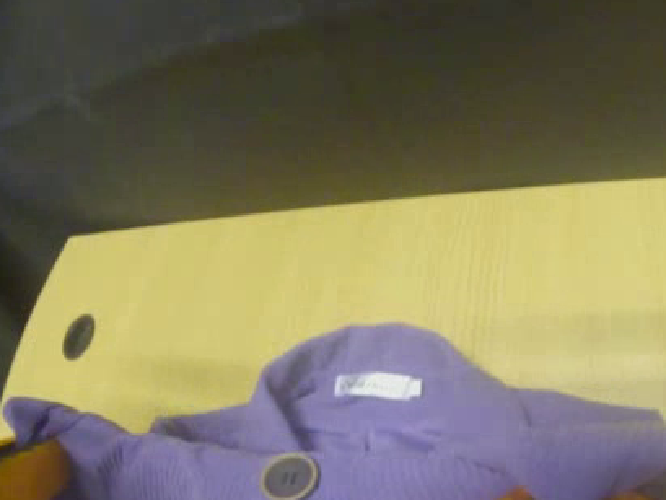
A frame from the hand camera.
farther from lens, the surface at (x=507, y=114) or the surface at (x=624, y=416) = the surface at (x=507, y=114)
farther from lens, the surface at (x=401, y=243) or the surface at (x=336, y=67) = the surface at (x=401, y=243)
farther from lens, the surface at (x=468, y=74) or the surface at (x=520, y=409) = the surface at (x=468, y=74)
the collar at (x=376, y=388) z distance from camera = 31.6 centimeters
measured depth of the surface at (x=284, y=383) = 32.8 centimeters
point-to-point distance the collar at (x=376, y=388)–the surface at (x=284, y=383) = 6.0 centimeters
